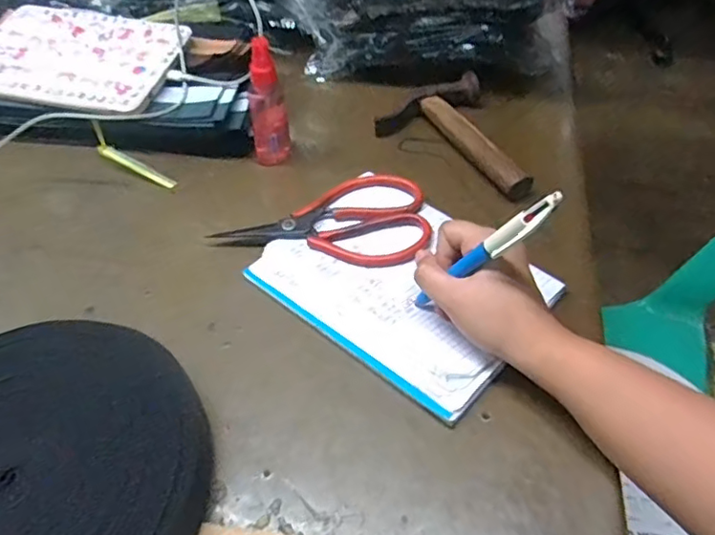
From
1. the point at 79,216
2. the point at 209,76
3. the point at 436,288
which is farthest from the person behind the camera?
the point at 209,76

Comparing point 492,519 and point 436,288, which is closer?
point 492,519

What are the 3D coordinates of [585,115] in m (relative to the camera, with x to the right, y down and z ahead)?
(0.789, -0.528, 2.049)

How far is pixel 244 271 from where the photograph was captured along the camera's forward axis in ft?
1.56

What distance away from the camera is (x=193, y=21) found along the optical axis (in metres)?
0.69

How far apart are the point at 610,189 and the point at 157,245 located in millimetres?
1420

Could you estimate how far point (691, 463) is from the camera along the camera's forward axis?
312 mm

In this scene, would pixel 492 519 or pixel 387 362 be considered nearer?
pixel 492 519

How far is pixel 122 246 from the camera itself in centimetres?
50.4

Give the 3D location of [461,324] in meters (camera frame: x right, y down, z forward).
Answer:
(0.068, 0.037, 0.390)

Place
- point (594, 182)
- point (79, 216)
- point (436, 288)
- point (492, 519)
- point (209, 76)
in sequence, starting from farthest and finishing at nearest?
1. point (594, 182)
2. point (209, 76)
3. point (79, 216)
4. point (436, 288)
5. point (492, 519)

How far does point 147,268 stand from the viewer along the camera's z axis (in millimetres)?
487

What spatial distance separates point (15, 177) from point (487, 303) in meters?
0.46

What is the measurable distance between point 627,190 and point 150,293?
1.47 meters

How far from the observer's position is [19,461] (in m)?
0.35

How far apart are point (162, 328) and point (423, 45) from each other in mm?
394

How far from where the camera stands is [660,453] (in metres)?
0.32

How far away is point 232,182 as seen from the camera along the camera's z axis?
0.55 m

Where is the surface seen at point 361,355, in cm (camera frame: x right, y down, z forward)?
(0.3, 6.2, 41.6)

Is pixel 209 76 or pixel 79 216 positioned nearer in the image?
pixel 79 216

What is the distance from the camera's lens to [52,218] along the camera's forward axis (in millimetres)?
522

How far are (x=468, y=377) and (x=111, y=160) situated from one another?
0.39m

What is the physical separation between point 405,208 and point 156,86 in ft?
0.91
